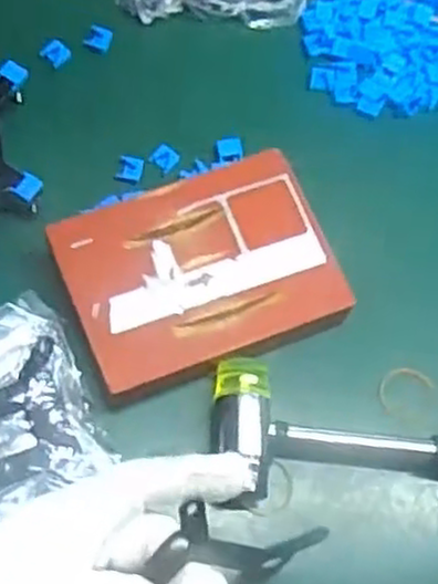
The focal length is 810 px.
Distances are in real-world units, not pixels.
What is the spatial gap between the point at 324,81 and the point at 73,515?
0.32m

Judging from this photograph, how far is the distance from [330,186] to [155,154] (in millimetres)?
103

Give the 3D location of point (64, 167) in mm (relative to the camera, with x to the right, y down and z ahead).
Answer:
(-90, -71, 475)

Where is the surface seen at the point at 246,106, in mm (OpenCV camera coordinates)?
(14, -107, 506)

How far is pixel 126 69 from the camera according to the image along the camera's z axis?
0.51 metres

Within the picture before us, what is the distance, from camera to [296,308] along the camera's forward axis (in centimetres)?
43.4

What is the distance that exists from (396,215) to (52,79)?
0.22m

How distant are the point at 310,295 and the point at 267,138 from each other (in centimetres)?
11.2

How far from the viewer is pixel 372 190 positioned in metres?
0.50

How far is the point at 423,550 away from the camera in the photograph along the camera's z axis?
0.42 metres

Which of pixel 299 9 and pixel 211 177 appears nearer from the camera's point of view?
pixel 211 177

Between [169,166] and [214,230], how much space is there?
6.5cm

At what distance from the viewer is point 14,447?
39.5cm

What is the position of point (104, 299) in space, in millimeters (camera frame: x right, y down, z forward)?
(-60, 4, 419)

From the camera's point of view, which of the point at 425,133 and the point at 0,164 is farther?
the point at 425,133

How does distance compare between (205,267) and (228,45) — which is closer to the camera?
(205,267)

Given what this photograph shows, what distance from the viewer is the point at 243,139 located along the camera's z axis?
19.52 inches

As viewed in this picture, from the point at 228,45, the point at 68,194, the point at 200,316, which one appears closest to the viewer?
the point at 200,316

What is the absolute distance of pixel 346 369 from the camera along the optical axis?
1.486 ft

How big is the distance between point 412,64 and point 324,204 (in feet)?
0.35

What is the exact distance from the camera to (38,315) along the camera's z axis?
421mm

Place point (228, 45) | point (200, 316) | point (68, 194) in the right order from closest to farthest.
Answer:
point (200, 316) < point (68, 194) < point (228, 45)

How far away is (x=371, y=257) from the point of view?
479mm
